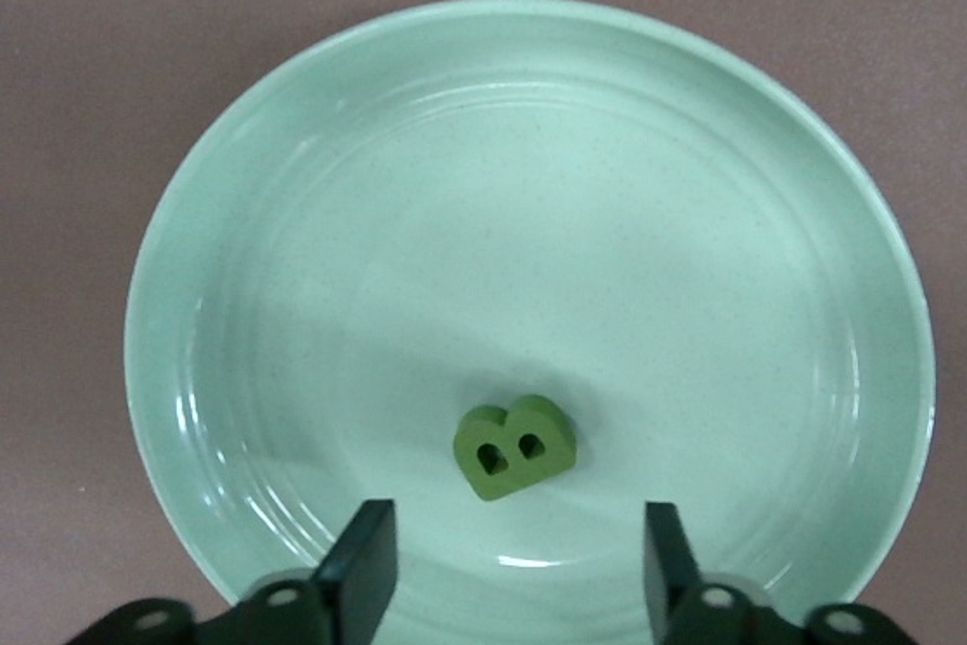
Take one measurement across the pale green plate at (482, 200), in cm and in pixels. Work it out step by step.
Real size ≈ 19.1 cm
Opposite edges: (167, 513), (873, 187)
Size in pixels = √((873 − 167)² + (513 − 187)²) = 778 px
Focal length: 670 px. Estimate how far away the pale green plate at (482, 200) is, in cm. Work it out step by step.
Distance = focal length × real size ÷ size in pixels = 670 × 19.1 ÷ 778 = 16.4 cm
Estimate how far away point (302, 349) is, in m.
0.185
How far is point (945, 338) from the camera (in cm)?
17.9
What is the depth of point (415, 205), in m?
0.171
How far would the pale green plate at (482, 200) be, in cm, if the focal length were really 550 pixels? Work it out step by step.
Distance = focal length × real size ÷ size in pixels = 550 × 19.1 ÷ 778 = 13.5 cm
